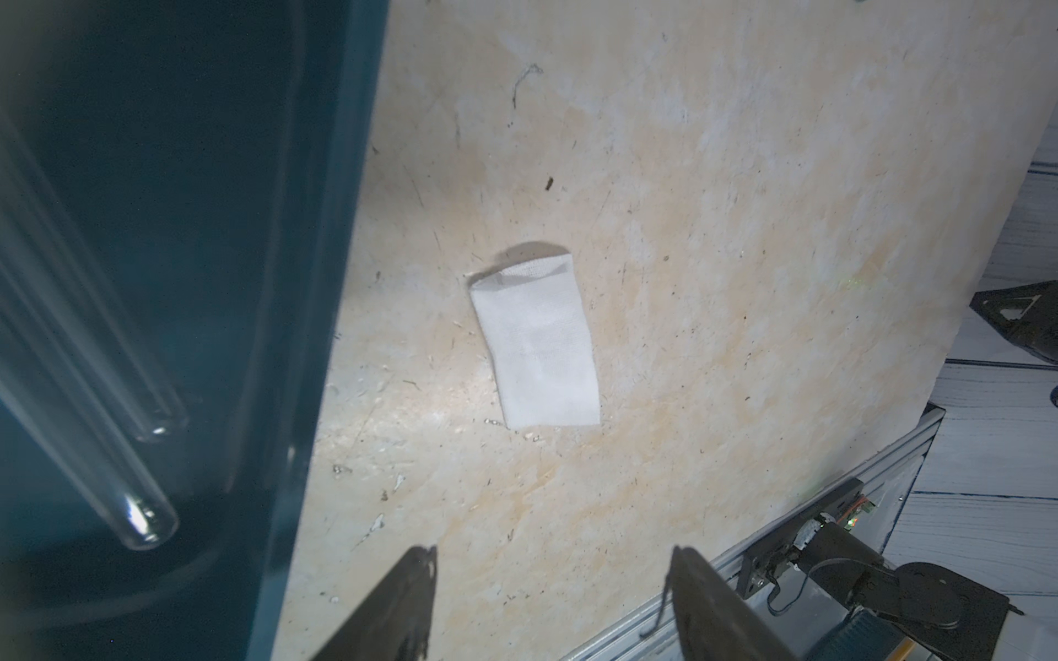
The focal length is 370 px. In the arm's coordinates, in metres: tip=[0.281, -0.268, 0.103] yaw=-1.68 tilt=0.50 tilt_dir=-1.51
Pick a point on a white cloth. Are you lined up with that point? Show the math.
White cloth: at (527, 299)
Where the gripper would land: (449, 401)
Error right in the image: about 0.036 m
Error up in the image: about 0.041 m
Image right, in the arm's axes = (cos(yaw), sin(yaw)) = (cos(-1.68), sin(-1.68)) = (-0.109, -0.994)
Image up, in the arm's axes = (-sin(yaw), cos(yaw)) = (0.994, -0.109)
Move = error right * image right + error up * image up = 0.036 * (-0.109, -0.994) + 0.041 * (0.994, -0.109) = (0.037, -0.040) m
New position = tip + move = (0.281, -0.268) + (0.037, -0.040) = (0.318, -0.308) m
Distance to move = sqrt(0.037^2 + (-0.040)^2) = 0.054 m
Lined up (within 0.02 m)? 0.054 >= 0.02, so no
